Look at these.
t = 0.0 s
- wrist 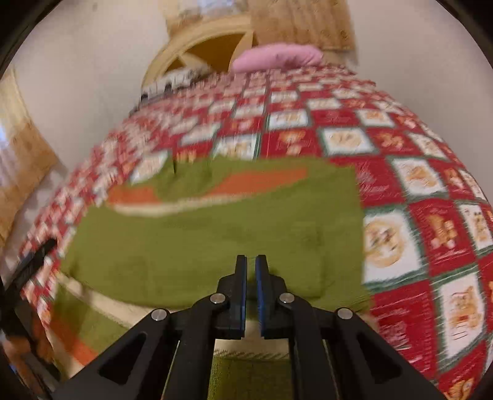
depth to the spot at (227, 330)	0.064 m
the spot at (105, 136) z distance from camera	1.615 m
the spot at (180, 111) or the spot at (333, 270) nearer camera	The spot at (333, 270)
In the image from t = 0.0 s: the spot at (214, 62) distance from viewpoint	1.172 m
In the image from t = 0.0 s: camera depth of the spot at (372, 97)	0.372 m
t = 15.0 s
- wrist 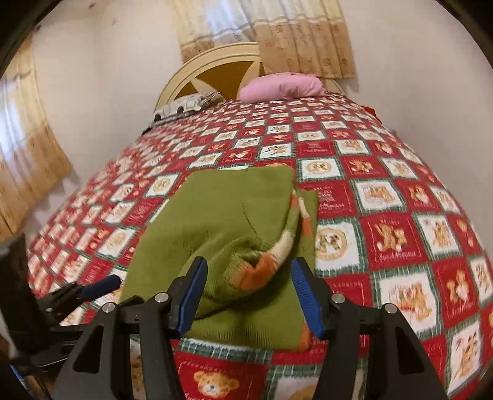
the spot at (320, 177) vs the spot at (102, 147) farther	The spot at (102, 147)
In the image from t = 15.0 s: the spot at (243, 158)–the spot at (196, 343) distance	0.374 m
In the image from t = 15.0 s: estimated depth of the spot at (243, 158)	0.420 m
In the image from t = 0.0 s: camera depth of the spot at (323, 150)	0.242 m
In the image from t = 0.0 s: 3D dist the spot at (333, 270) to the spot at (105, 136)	2.467 m
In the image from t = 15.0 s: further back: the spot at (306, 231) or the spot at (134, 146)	The spot at (134, 146)
